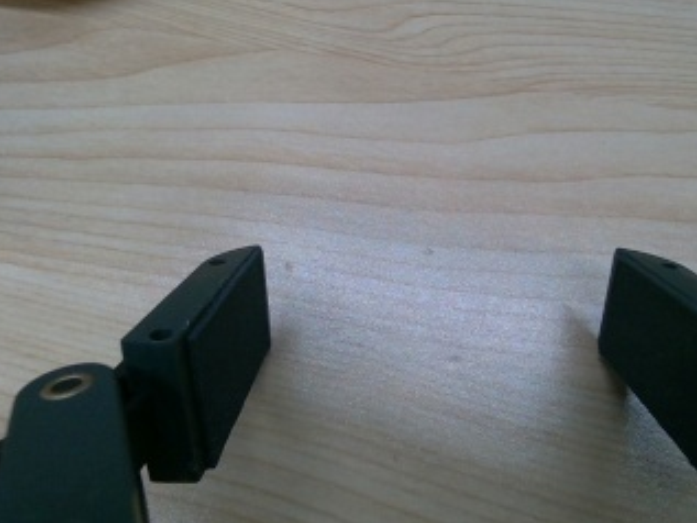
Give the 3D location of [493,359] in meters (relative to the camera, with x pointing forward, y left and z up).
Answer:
(0.097, -0.030, -0.020)

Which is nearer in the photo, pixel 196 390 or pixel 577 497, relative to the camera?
pixel 196 390

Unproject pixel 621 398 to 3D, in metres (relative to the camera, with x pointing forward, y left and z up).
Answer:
(0.091, -0.055, -0.028)

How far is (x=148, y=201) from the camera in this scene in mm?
125

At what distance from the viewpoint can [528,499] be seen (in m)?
0.084

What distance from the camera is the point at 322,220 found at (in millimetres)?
118

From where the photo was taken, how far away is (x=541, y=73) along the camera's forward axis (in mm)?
136

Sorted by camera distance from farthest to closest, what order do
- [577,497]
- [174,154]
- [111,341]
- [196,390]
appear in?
[174,154] > [111,341] > [577,497] > [196,390]

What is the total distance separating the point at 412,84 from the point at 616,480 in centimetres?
11.1

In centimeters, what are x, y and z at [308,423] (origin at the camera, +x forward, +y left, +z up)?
(9.5, 0.7, -3.2)

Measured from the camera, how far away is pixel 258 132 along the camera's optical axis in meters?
0.133

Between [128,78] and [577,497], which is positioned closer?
[577,497]

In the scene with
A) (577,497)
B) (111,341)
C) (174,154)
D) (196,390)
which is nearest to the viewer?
(196,390)

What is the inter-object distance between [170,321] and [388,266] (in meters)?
0.057

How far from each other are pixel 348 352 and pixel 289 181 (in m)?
0.048

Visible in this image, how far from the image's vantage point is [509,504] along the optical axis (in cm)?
8.4

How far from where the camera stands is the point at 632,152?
0.392ft

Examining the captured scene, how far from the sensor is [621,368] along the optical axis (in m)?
0.088

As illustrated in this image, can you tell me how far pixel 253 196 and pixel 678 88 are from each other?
0.124 metres

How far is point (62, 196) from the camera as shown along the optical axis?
0.420ft

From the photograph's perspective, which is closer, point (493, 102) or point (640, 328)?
point (640, 328)

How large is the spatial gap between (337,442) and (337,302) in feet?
0.097

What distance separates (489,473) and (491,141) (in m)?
0.082
